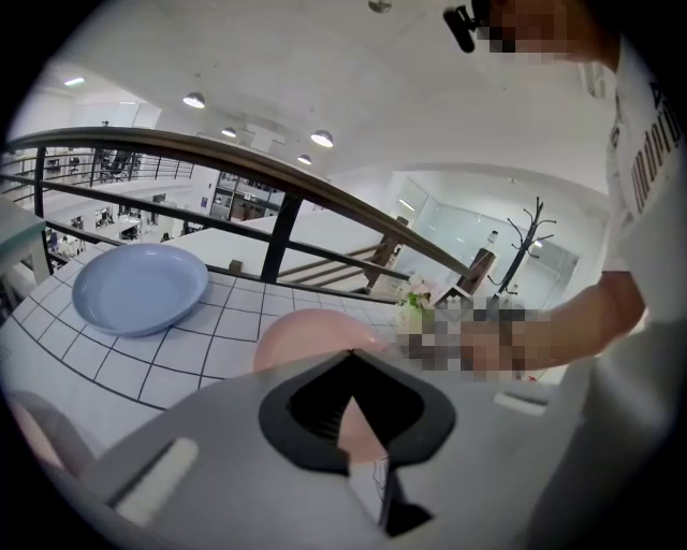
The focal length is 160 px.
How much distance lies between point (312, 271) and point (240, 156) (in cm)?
195.7

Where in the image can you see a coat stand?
(531, 242)

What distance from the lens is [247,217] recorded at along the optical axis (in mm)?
6067

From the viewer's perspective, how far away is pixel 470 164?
1399mm

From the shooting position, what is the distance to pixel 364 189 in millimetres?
3824

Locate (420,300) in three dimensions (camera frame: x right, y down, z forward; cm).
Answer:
(18.4, 7.0, 38.0)

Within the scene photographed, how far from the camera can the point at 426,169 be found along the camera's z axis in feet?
6.945

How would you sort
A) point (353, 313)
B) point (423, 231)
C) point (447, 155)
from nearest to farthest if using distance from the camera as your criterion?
1. point (353, 313)
2. point (447, 155)
3. point (423, 231)

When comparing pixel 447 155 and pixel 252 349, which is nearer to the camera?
pixel 252 349

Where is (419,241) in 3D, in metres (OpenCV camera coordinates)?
(0.357, -0.153, 0.748)

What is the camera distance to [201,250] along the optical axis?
1583 mm

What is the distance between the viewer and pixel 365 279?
2657 millimetres

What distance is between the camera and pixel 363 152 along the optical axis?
3430mm

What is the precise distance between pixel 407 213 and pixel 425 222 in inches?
22.90

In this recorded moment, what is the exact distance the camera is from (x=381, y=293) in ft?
9.238

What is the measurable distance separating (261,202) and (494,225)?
7752mm

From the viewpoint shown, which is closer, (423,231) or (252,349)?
(252,349)

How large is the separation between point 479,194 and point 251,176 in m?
3.796
